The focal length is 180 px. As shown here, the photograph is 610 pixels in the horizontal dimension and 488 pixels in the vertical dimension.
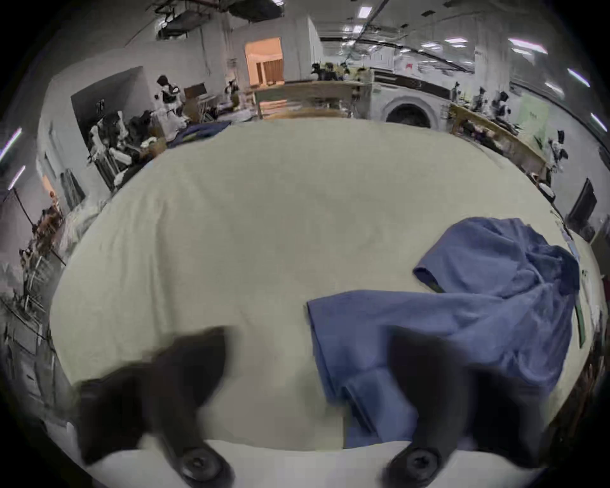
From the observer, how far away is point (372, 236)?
0.716 feet

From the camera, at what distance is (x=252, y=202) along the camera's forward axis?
0.275 metres

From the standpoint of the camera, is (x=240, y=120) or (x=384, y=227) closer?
(x=384, y=227)

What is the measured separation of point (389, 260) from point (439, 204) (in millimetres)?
179

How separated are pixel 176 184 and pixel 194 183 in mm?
67

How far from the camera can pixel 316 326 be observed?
0.492 ft

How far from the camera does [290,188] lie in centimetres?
29.4

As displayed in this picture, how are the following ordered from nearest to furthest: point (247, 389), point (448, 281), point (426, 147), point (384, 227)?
point (247, 389), point (448, 281), point (384, 227), point (426, 147)

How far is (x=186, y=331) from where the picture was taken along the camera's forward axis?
148mm

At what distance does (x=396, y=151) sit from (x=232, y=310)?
512mm

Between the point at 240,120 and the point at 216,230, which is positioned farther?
the point at 240,120

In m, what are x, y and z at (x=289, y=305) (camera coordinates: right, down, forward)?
(-0.015, 0.059, 0.168)

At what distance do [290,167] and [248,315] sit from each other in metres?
0.293

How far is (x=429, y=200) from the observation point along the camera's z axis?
0.265 meters

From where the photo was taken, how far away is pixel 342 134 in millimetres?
500

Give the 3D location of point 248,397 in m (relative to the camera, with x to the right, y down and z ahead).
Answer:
(-0.048, 0.129, 0.112)

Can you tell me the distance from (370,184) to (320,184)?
88 millimetres

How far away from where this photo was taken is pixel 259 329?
0.502 feet

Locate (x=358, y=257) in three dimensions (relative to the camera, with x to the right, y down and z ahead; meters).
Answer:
(0.061, 0.014, 0.200)

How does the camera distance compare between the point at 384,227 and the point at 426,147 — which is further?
the point at 426,147

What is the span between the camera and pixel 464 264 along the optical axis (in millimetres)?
169

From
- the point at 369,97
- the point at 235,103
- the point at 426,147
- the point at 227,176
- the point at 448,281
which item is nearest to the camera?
the point at 448,281

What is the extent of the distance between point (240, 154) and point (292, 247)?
13.85 inches
